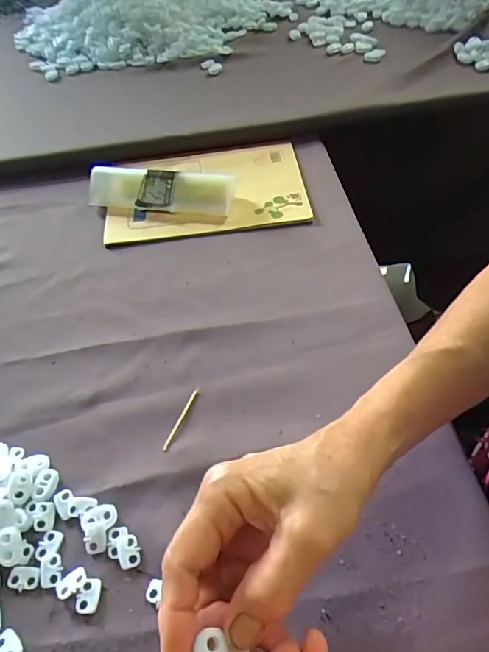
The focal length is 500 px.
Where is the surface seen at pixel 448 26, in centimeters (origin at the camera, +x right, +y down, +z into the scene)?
(28.7, -42.3, 69.8)

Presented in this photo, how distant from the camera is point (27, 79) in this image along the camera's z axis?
28.69 inches

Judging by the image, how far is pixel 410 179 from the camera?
65.9cm

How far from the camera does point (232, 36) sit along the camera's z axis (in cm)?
75.2

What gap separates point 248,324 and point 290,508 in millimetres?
216

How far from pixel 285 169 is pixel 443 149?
0.232m

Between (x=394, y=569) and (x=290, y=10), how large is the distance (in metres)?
0.825

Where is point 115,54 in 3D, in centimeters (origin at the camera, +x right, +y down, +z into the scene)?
(-19.1, -40.0, 73.2)

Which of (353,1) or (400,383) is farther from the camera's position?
(353,1)

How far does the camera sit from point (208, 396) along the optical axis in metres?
0.374

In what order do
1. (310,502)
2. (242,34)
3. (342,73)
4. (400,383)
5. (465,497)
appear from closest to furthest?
(310,502) → (400,383) → (465,497) → (342,73) → (242,34)

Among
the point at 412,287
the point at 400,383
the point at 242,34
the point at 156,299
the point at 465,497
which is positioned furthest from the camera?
the point at 412,287

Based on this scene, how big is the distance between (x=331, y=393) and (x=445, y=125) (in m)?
0.416

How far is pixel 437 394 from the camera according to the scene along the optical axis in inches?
10.89

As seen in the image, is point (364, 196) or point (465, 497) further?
point (364, 196)

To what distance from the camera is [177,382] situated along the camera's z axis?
38.2 centimetres

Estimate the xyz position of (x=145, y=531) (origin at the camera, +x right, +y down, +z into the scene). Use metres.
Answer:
(-0.063, 0.130, 0.313)

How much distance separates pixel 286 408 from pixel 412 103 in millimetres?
430

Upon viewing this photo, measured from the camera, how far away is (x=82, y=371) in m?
0.398

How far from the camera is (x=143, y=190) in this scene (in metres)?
0.520

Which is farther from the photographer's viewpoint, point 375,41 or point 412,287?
point 412,287

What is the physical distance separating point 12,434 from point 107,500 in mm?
99

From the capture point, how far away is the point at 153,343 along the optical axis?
409 millimetres
